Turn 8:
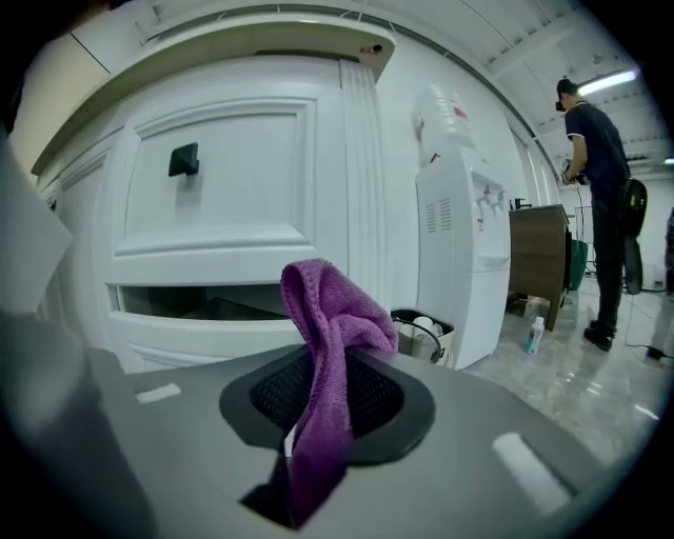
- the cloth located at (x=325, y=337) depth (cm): 8.9
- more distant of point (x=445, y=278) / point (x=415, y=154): point (x=415, y=154)
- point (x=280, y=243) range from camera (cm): 13.2
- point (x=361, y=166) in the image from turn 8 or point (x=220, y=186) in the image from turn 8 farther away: point (x=361, y=166) in the image from turn 8
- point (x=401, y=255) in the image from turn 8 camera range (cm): 65.3
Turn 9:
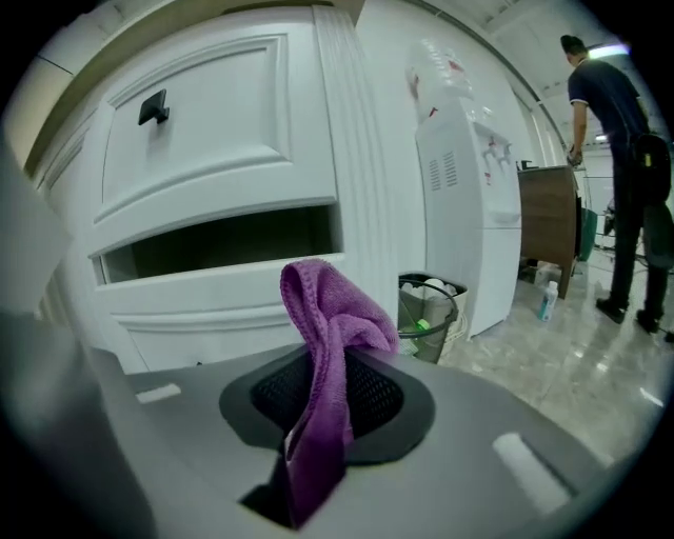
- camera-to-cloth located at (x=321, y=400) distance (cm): 8.0
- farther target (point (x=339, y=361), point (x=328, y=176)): point (x=328, y=176)
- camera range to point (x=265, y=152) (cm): 9.5
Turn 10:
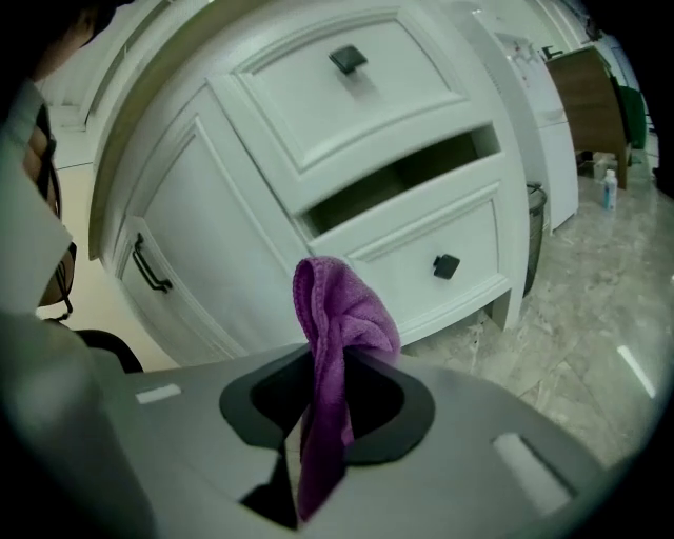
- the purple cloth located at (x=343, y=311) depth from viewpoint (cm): 9.8
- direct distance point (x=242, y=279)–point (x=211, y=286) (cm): 7.4
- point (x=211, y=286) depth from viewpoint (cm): 23.3
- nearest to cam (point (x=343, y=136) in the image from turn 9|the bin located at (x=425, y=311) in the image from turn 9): point (x=343, y=136) in the image from turn 9
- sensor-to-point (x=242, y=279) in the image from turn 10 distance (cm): 22.2
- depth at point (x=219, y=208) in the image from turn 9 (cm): 9.6
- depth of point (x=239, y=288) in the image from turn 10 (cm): 23.1
